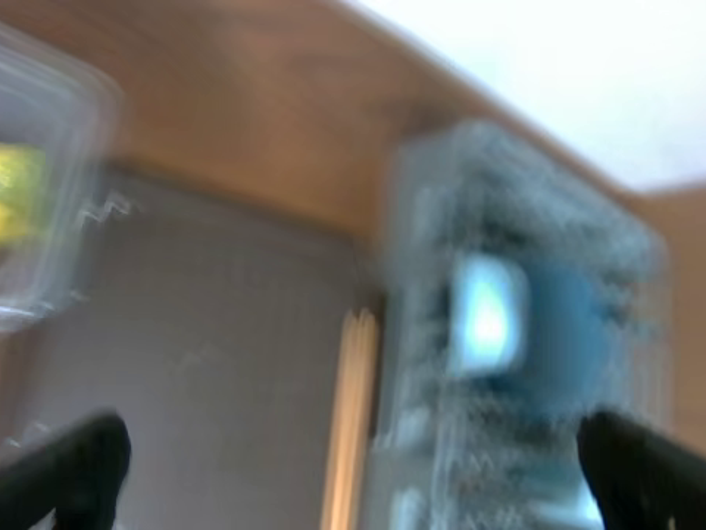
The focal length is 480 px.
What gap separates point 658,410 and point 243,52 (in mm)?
886

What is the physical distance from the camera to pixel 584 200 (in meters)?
0.626

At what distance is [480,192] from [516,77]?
0.178 metres

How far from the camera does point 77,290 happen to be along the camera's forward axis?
321mm

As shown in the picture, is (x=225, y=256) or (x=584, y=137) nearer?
(x=225, y=256)

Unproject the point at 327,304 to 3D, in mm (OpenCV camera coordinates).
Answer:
(-25, 37, 457)

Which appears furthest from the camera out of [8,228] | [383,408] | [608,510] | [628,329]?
[628,329]

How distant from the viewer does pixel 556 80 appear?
61.2 cm

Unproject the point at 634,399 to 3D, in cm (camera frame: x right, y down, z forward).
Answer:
(42.3, 20.2, 70.9)

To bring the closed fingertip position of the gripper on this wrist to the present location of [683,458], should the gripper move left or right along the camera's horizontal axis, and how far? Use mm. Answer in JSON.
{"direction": "right", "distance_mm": 49}

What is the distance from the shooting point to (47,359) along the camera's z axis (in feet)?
1.008

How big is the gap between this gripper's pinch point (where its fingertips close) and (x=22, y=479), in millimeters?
54

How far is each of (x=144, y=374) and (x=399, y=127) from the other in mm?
371

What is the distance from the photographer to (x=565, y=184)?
1.924 ft

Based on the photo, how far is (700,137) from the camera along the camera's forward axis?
2.395 ft

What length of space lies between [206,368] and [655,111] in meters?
0.683

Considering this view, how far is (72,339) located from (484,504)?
37.6 centimetres

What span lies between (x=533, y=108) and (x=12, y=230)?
641 millimetres

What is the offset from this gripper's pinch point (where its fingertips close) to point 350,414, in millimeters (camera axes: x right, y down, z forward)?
(-2, 109, 363)

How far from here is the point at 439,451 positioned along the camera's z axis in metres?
0.405

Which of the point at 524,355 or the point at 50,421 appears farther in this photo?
the point at 524,355

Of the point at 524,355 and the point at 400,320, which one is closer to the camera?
the point at 400,320

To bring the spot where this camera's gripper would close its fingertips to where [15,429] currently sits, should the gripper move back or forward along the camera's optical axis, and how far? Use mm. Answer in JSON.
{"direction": "forward", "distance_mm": 198}

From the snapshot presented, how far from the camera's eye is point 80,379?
0.318 metres

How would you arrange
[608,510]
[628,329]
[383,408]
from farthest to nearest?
[628,329] > [383,408] > [608,510]

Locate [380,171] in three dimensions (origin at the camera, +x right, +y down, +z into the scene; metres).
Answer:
(0.030, -0.102, 0.521)

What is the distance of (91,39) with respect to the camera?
1.122 feet
